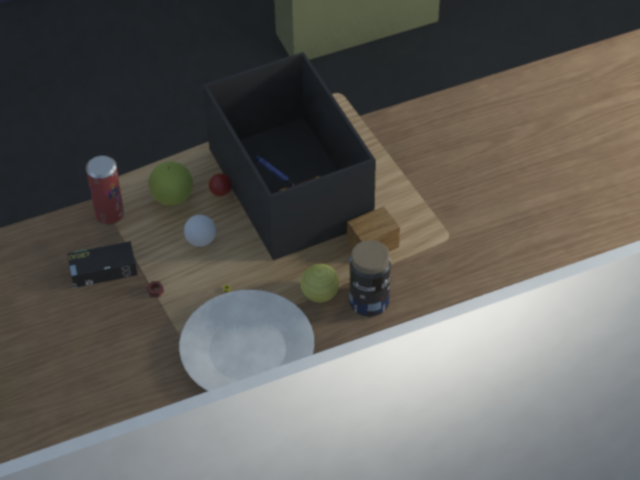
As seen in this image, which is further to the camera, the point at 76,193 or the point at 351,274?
the point at 76,193

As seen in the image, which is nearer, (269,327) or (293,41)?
(269,327)

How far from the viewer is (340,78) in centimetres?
394.7

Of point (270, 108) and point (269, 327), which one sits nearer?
point (269, 327)

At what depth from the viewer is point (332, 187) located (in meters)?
2.574

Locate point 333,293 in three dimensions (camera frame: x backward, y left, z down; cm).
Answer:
(-255.9, -2.3, 9.2)

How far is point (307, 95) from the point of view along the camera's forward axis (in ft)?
9.175

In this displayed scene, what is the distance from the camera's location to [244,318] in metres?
2.565

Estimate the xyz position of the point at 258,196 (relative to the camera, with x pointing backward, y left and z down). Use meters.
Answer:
(-2.590, 0.107, -0.075)

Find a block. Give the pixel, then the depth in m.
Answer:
(374, 229), 2.622 m

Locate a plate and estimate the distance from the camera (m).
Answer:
(243, 337), 2.539 m

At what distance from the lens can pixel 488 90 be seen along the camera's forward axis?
2918 mm

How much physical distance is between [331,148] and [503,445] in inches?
25.02

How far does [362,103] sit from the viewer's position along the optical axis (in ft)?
12.753

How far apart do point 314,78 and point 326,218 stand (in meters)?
0.273

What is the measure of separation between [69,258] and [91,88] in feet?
4.586

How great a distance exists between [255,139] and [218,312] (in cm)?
42.0

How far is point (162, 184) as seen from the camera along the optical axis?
2682 mm

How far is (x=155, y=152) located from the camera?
3.784m
